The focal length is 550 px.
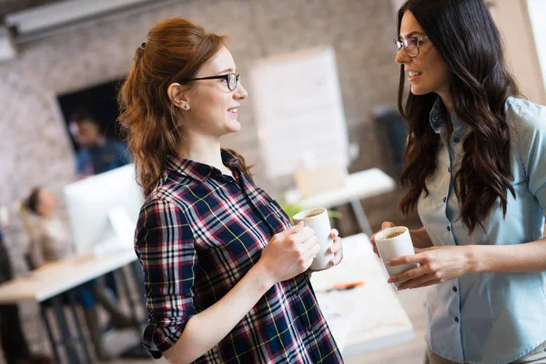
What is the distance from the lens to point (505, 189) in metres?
1.21

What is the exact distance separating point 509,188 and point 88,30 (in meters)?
5.76

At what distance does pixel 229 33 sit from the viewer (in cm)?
593

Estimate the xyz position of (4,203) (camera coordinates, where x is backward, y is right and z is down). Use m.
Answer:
(-6.23, -3.03, 0.24)

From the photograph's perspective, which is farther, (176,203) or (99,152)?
(99,152)

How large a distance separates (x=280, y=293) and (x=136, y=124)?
510 mm

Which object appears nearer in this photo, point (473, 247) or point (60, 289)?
point (473, 247)

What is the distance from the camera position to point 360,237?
2740mm

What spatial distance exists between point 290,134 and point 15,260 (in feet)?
11.3

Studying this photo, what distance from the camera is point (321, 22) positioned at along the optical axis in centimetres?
596

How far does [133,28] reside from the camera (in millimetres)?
6086

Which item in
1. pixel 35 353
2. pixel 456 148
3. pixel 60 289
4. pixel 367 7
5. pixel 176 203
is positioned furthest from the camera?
pixel 367 7

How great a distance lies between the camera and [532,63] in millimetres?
2092

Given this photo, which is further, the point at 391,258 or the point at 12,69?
the point at 12,69

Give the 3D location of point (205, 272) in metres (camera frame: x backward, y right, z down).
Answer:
(-1.15, -0.14, 0.19)

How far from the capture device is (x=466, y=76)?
125 cm

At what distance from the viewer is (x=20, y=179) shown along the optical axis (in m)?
6.24

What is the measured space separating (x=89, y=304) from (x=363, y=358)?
224 cm

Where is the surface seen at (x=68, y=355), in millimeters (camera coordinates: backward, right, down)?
(-4020, -1484, 1259)

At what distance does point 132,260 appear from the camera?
4.39 metres

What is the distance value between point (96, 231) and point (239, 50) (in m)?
2.88

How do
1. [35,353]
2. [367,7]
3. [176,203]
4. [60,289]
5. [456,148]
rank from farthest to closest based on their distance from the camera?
[367,7], [35,353], [60,289], [456,148], [176,203]

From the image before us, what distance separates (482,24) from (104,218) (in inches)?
126
